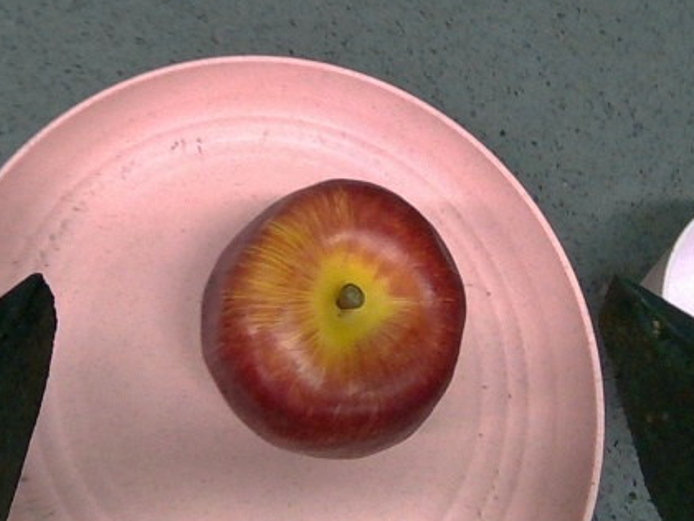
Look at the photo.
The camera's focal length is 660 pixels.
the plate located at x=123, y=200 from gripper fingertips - 167mm
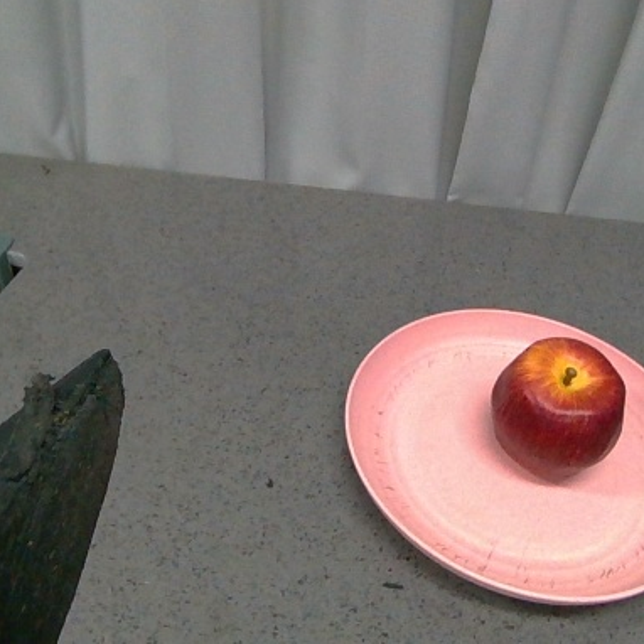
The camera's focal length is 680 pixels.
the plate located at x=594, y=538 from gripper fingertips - 354mm
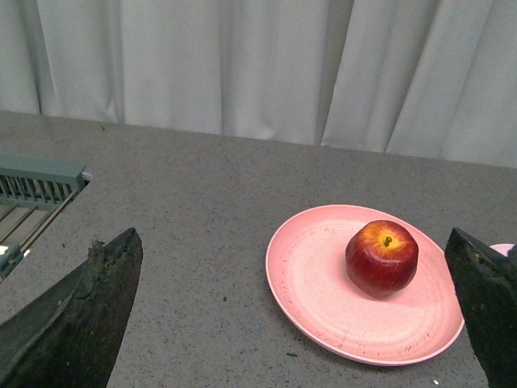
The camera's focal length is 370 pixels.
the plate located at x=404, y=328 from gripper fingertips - 358mm
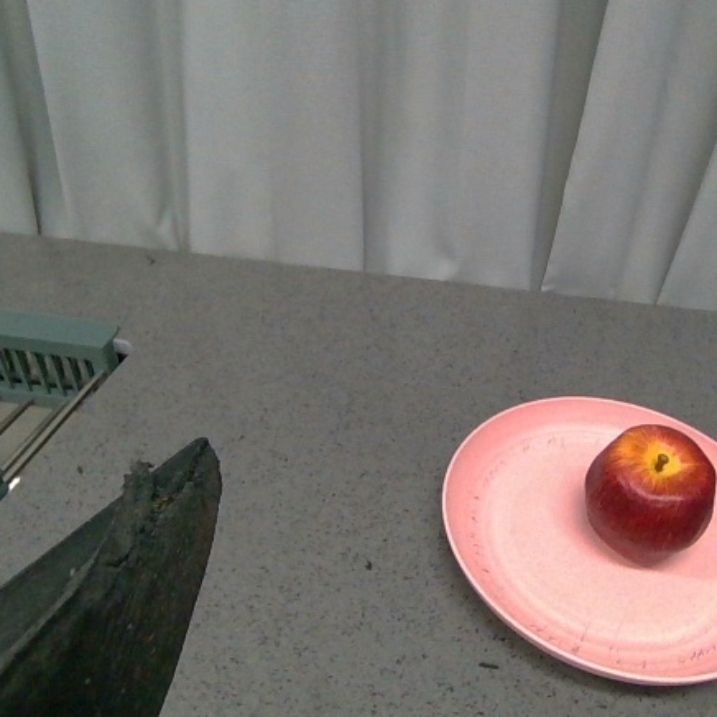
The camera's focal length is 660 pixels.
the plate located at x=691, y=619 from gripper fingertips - 359mm
